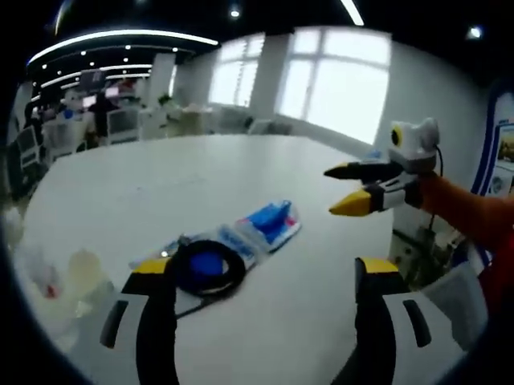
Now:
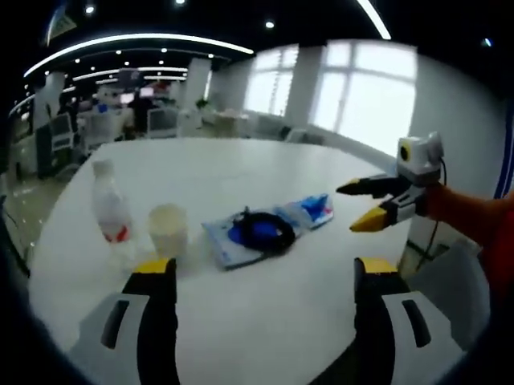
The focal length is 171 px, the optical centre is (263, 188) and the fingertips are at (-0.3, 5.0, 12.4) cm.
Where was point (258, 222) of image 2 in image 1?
[197, 255]
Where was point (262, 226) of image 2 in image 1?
[202, 261]
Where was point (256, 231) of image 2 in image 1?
[195, 270]
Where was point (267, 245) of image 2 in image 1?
[208, 288]
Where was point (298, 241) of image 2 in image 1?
[253, 271]
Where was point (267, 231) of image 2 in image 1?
[209, 267]
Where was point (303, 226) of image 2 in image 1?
[260, 250]
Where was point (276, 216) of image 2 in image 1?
[221, 243]
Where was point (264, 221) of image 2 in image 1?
[206, 253]
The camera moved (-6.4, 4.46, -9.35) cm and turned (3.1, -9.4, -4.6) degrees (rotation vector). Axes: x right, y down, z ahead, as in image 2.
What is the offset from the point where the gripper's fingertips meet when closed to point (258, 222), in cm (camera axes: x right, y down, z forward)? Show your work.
Match in image 1: (197, 255)
Lens distortion: too large to triangulate
Estimated depth ≈ 35.9 cm
Right of the camera ≈ -1.1 cm
Down from the camera ≈ 7.3 cm
Offset = (right, down, depth) - fingertips = (-1.1, 7.3, 35.9) - (-0.3, 5.0, 12.4) = (-0.8, 2.3, 23.5) cm
Is that point where the fingertips would close? no
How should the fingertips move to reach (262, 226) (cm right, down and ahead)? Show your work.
Match in image 1: (202, 261)
Lens distortion: too large to triangulate
Estimated depth ≈ 35.6 cm
Right of the camera ≈ -0.3 cm
Down from the camera ≈ 8.1 cm
Offset = (right, down, depth) - fingertips = (-0.3, 8.1, 35.6) - (-0.3, 5.0, 12.4) = (0.0, 3.1, 23.2) cm
Is that point where the fingertips would close? no
